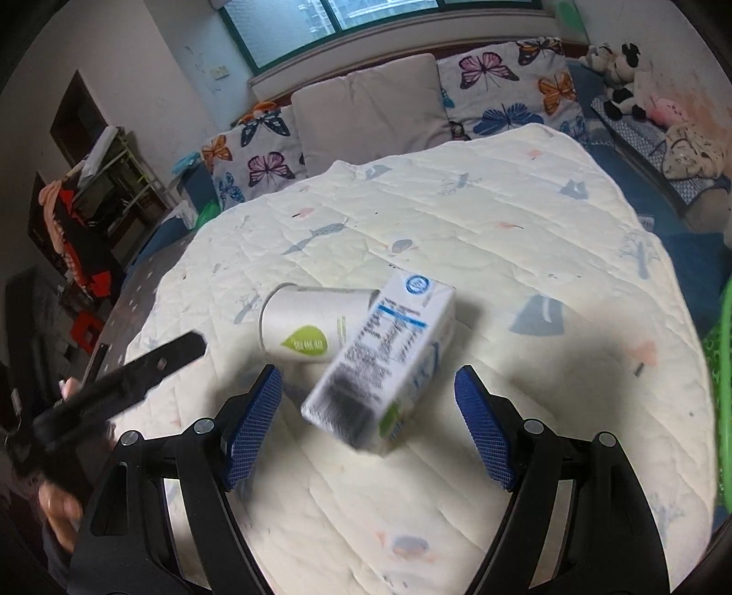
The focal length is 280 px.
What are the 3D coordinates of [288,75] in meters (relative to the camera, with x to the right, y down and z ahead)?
(-0.511, -1.414, 1.355)

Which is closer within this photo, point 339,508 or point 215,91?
point 339,508

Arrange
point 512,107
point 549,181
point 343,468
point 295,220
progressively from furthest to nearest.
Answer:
1. point 512,107
2. point 295,220
3. point 549,181
4. point 343,468

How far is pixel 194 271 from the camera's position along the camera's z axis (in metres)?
0.447

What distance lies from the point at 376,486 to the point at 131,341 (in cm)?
54.5

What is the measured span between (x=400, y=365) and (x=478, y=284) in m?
0.124

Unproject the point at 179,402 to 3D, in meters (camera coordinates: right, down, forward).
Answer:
(-0.230, 0.130, 0.269)

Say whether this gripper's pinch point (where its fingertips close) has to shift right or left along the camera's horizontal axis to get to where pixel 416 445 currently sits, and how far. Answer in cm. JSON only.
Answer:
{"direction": "right", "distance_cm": 3.1}

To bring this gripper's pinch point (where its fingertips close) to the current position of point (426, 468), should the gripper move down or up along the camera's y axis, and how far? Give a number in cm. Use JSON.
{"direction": "down", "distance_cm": 7.6}

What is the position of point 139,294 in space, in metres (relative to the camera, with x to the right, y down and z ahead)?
(-0.587, -0.002, 0.547)

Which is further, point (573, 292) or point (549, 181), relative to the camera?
point (549, 181)

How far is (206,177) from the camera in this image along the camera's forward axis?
4.003 ft

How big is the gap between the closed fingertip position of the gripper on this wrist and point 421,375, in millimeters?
42

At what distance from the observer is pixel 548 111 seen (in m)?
0.685

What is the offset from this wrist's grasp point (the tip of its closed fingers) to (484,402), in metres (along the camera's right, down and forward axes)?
(0.039, 0.000, -0.043)

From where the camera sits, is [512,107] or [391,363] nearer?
[391,363]

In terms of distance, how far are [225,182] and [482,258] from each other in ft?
4.026

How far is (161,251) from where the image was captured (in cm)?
67.2

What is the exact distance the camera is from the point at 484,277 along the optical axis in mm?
230

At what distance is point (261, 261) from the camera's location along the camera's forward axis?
0.369 metres

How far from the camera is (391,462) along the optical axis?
0.165 m

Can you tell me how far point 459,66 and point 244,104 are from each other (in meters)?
1.361

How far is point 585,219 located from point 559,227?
0.038 meters

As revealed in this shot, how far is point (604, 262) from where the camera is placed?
0.188m

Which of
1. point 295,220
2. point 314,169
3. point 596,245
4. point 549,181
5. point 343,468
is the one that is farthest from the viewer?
point 314,169

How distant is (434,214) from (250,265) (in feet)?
0.845

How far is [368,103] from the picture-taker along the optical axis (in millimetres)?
835
